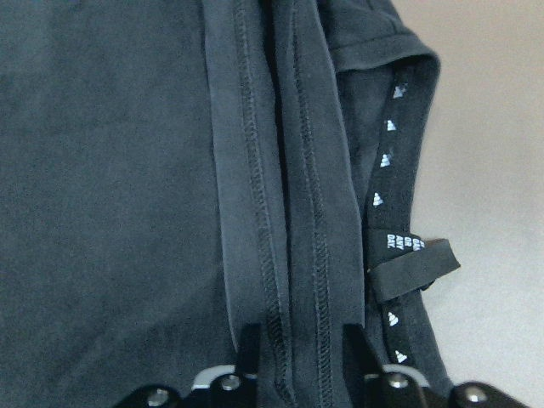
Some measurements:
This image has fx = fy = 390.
In camera coordinates, the point at (526,382) has a depth of 18.7 cm.
From the viewpoint of this photo, the point at (120,201) is 17.2 cm away.
Between the point at (214,364) and the point at (388,69), the one lying at greater depth is the point at (388,69).
Looking through the camera, the point at (156,161) is about 18.0 cm away.
The actual distance between the point at (120,201) and the point at (262,111) is close to 7.4 cm.
The distance between the lens and the point at (262,111) is 17.6 cm.
From the lens, the point at (338,320) is about 16.7 cm away.
A straight line from the point at (338,320) to the point at (156,161) would be 10.7 cm long.
